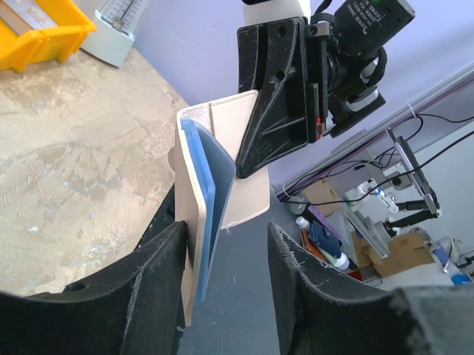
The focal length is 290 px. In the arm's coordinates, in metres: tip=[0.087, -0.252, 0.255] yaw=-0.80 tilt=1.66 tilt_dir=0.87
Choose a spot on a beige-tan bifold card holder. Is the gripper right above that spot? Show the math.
Beige-tan bifold card holder: pixel (224, 117)
Where the gripper would land: (33, 351)
Error right in the picture ≈ -0.017 m (as if seen from straight overhead; perspective puts the point's pixel right of the landing spot)
Error up in the picture ≈ 0.077 m
Picture right, in the arm's axes = (cos(yaw), sin(yaw)) = (cos(-0.80), sin(-0.80)) = (0.697, -0.717)
Picture up, in the arm's axes = (-sin(yaw), cos(yaw)) = (0.717, 0.697)
Move = error right * picture right + error up * picture up = -0.017 * (0.697, -0.717) + 0.077 * (0.717, 0.697) = (0.043, 0.066) m
New position = tip + move = (0.087, -0.252) + (0.043, 0.066) = (0.130, -0.186) m
Distance to move = sqrt(0.043^2 + 0.066^2) = 0.079 m
Lined up (within 0.02 m)? 0.079 >= 0.02, so no
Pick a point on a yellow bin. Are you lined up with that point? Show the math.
Yellow bin: pixel (38, 46)
Where the gripper would land: (33, 351)
Error right in the picture ≈ -0.181 m
Error up in the picture ≈ 0.304 m
Picture right, in the arm's axes = (cos(yaw), sin(yaw)) = (cos(-0.80), sin(-0.80)) = (0.697, -0.717)
Picture up, in the arm's axes = (-sin(yaw), cos(yaw)) = (0.717, 0.697)
Move = error right * picture right + error up * picture up = -0.181 * (0.697, -0.717) + 0.304 * (0.717, 0.697) = (0.092, 0.342) m
New position = tip + move = (0.087, -0.252) + (0.092, 0.342) = (0.179, 0.090) m
Distance to move = sqrt(0.092^2 + 0.342^2) = 0.354 m
Lined up (within 0.02 m)? 0.354 >= 0.02, so no
